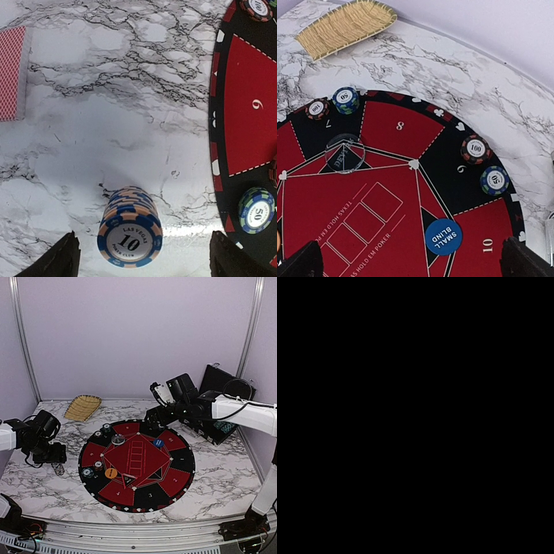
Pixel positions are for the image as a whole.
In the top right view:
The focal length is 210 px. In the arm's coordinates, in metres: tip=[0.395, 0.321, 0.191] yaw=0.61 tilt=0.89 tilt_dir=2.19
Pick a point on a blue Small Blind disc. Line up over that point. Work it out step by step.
Blue Small Blind disc: at (443, 237)
Going straight down, the gripper lands at: (412, 245)
Gap right in the image ≈ 0.040 m
Gap up in the image ≈ 0.011 m
Image right, in the arm's axes = (cos(yaw), sin(yaw)) = (cos(0.61), sin(0.61)) = (0.820, 0.573)
Image up, in the arm's axes = (-sin(yaw), cos(yaw)) = (-0.573, 0.820)
Move = gap right · image right + gap up · image up = 0.040 · (0.820, 0.573) + 0.011 · (-0.573, 0.820) = (0.026, 0.032) m
Target = tip + move = (0.395, 0.321) + (0.026, 0.032) = (0.421, 0.353) m
Distance to move = √(0.026² + 0.032²) = 0.041 m
Lined up before moving (within 0.02 m)? 0.041 ≥ 0.02, so no
